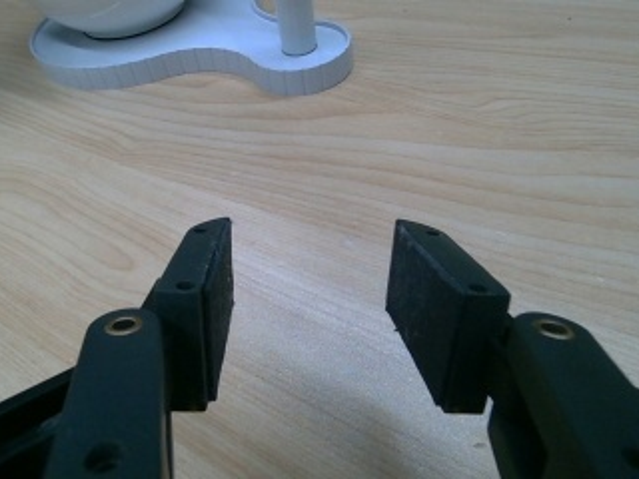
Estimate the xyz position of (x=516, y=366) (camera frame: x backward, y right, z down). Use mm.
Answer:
(-69, 30, 19)

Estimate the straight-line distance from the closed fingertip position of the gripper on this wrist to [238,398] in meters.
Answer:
0.051

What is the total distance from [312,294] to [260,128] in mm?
105

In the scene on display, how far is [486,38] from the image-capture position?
0.259m

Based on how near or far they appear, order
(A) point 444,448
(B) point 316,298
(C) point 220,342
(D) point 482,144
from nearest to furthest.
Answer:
(C) point 220,342 → (A) point 444,448 → (B) point 316,298 → (D) point 482,144

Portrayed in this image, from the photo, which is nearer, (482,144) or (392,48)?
(482,144)

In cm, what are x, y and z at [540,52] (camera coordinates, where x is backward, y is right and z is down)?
(-24.4, 11.8, -10.0)

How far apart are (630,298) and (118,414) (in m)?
0.155

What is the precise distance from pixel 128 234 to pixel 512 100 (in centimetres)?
19.0

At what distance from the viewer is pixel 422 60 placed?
0.249m

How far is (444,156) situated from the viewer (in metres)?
0.196

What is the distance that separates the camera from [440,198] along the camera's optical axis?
0.180 meters

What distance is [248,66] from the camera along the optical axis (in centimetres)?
24.6

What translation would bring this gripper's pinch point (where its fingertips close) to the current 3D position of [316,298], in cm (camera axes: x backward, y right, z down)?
(-4.0, 0.1, 1.4)

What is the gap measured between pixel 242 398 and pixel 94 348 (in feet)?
0.253

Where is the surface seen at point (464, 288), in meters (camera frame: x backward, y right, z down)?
(-0.075, 0.024, 0.008)

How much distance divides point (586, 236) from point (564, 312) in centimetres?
3.5

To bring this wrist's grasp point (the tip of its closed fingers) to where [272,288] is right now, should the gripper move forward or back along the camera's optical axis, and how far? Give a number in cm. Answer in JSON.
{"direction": "forward", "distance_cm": 4.4}

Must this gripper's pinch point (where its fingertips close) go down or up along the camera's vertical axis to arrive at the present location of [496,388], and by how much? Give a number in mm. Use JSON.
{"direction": "down", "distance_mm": 18}

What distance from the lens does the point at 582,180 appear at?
181 millimetres

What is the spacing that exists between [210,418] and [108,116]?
191 millimetres

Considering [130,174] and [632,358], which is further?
[130,174]

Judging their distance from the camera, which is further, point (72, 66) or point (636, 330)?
point (72, 66)

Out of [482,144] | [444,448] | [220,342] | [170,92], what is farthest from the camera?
[170,92]

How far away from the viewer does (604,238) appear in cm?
16.2

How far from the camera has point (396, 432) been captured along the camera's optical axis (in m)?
0.123

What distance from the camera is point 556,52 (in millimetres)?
243
